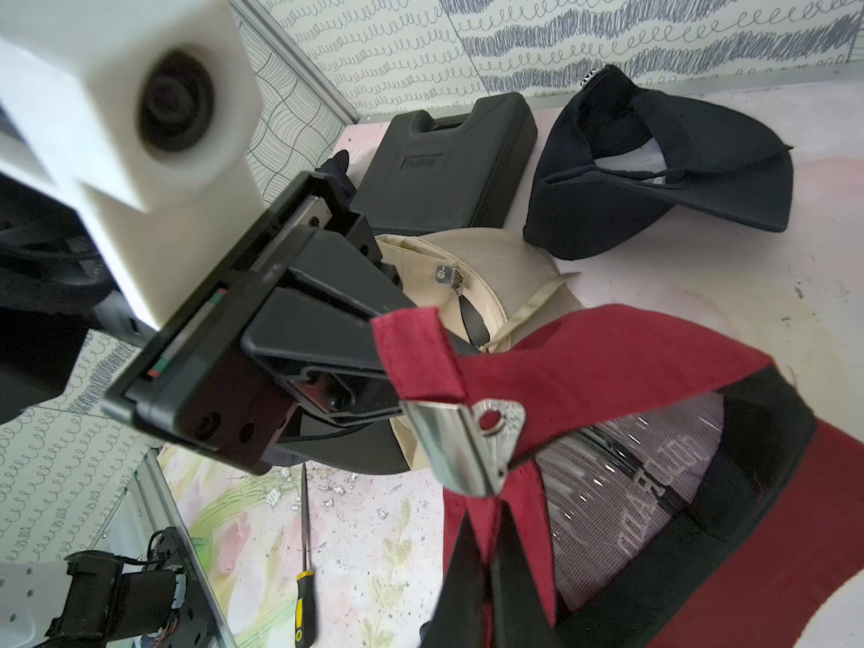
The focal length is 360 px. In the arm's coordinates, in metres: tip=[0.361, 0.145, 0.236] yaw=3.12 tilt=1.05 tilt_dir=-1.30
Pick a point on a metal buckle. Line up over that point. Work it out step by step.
Metal buckle: at (461, 443)
Where the gripper would land: (620, 533)
Error right in the image ≈ 0.010 m (as if seen from straight overhead; perspective puts the point's pixel left of the landing spot)
Error up in the image ≈ 0.012 m
Image right, in the arm's axes = (cos(yaw), sin(yaw)) = (cos(3.12), sin(3.12)) = (-1.000, 0.022)
Image up, in the arm's axes = (-sin(yaw), cos(yaw)) = (-0.022, -1.000)
Move = error right · image right + error up · image up = 0.010 · (-1.000, 0.022) + 0.012 · (-0.022, -1.000) = (-0.010, -0.012) m
Target = tip + move = (0.361, 0.145) + (-0.010, -0.012) = (0.351, 0.133) m
Distance to move = √((-0.010)² + (-0.012)²) = 0.016 m
Lined up before the move (within 0.02 m)? 0.016 < 0.02, so yes
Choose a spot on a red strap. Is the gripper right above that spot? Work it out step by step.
Red strap: at (417, 358)
Where the gripper would land: (620, 533)
Error right in the image ≈ 0.006 m (as if seen from straight overhead; perspective puts the point's pixel left of the landing spot)
Error up in the image ≈ 0.025 m
Image right, in the arm's axes = (cos(yaw), sin(yaw)) = (cos(3.12), sin(3.12)) = (-1.000, 0.022)
Image up, in the arm's axes = (-sin(yaw), cos(yaw)) = (-0.022, -1.000)
Move = error right · image right + error up · image up = 0.006 · (-1.000, 0.022) + 0.025 · (-0.022, -1.000) = (-0.007, -0.025) m
Target = tip + move = (0.361, 0.145) + (-0.007, -0.025) = (0.354, 0.120) m
Distance to move = √((-0.007)² + (-0.025)²) = 0.026 m
Lined up (within 0.02 m)? 0.026 ≥ 0.02, so no
